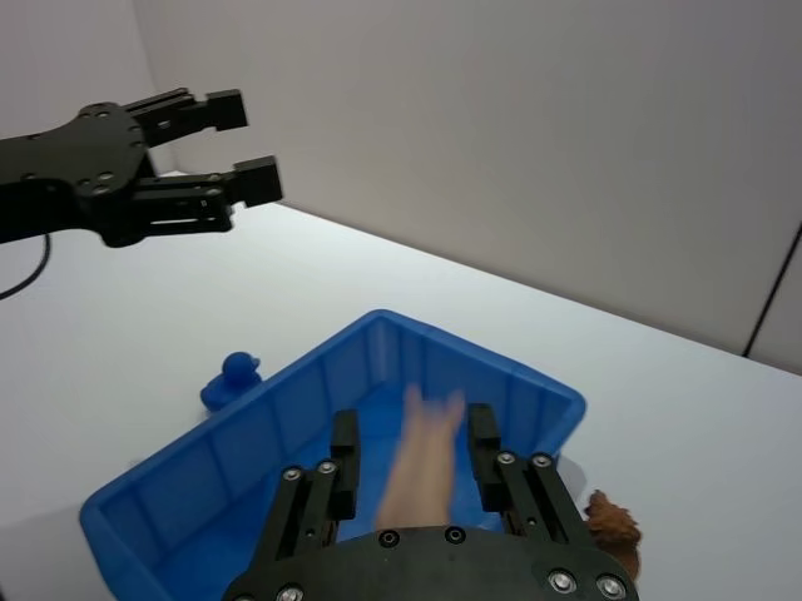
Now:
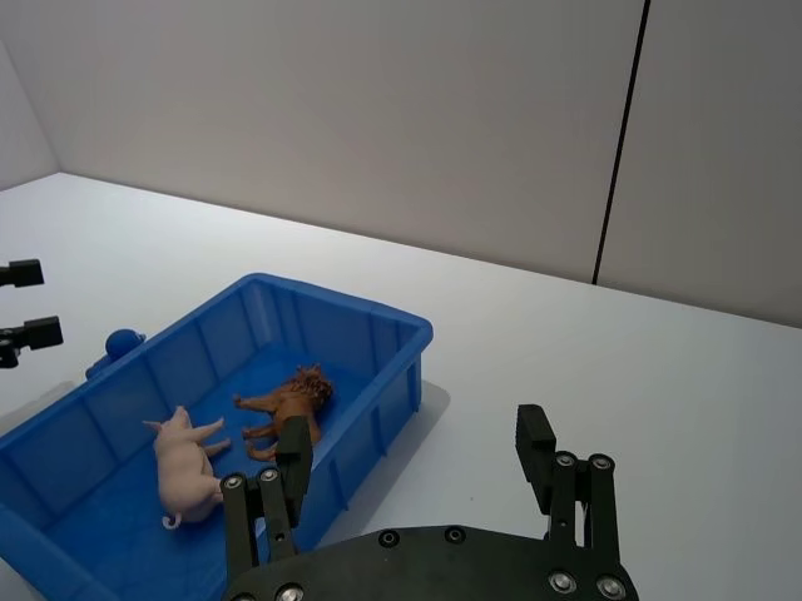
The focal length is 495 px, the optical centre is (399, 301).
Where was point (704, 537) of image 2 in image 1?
out of view
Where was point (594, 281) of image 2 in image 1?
[746, 353]
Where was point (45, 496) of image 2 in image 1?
[163, 531]
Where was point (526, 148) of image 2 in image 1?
[688, 198]
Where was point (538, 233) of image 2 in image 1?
[684, 292]
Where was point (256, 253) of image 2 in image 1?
[366, 276]
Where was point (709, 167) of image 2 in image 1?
out of view
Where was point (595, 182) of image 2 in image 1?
[770, 245]
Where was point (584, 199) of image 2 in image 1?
[751, 262]
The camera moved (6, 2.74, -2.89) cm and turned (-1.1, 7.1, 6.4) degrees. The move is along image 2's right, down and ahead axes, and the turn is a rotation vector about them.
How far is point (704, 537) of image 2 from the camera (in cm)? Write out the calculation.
In image 1: out of view, so can't triangulate
Depth ≈ 28.8 cm
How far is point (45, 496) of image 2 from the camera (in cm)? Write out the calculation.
In image 1: (163, 531)
Lens distortion: small
Corrected for the turn = (163, 531) rotated by (1.1, -7.1, -6.4) degrees = (115, 564)
Disparity in x = 115 - 45 = 70 px
Pixels from centre = 115 - 399 = -284 px
Depth = (focal length · move right - pixels from centre · move ahead) / disparity = (495 · 6 - (-284) · (-2.89)) / 70 = (2970 - 820.76) / 70 = 2149.24 / 70 = 30.7 cm
